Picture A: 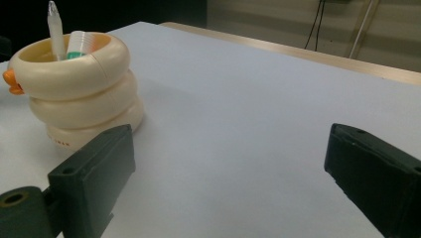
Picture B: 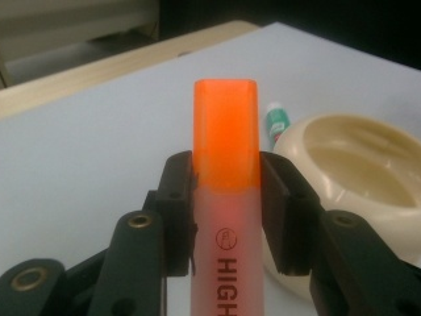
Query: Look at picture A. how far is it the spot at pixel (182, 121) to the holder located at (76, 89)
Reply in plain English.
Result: The straight-line distance between the spot at pixel (182, 121) and the holder located at (76, 89) is 4.6 inches.
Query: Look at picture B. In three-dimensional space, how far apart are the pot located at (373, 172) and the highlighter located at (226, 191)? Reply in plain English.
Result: The direct distance between the pot located at (373, 172) and the highlighter located at (226, 191) works out to 6.6 inches.
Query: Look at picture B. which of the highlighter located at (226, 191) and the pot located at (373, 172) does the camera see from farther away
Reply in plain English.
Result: Of the highlighter located at (226, 191) and the pot located at (373, 172), the camera is farther from the pot.
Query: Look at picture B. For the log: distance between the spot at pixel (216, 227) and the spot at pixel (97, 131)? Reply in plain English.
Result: The distance separating the spot at pixel (216, 227) and the spot at pixel (97, 131) is roughly 10.2 inches.
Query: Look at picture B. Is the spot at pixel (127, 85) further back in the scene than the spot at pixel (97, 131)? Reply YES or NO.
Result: YES
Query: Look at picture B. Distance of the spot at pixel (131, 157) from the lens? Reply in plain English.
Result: The distance between the lens and the spot at pixel (131, 157) is 11.1 inches.
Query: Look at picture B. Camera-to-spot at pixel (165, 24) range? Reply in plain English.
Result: From the lens, the spot at pixel (165, 24) is about 60.5 inches away.
